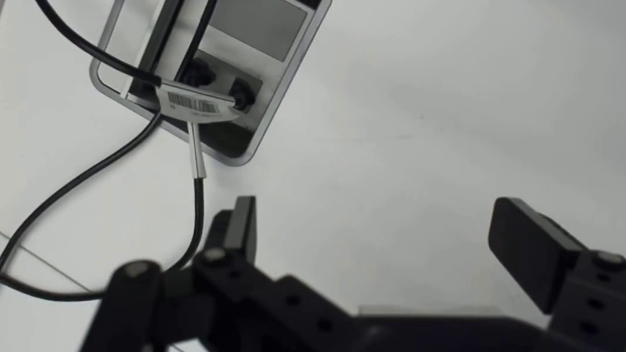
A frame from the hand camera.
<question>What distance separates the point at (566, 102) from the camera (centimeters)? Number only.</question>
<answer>30.2</answer>
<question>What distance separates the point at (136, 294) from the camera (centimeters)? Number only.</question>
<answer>9.8</answer>
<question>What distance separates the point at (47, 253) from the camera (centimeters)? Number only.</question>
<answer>39.4</answer>
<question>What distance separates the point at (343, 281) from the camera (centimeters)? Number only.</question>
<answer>35.3</answer>
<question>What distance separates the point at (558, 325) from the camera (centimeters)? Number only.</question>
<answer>8.9</answer>
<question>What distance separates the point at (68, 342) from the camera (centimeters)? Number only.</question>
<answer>40.8</answer>
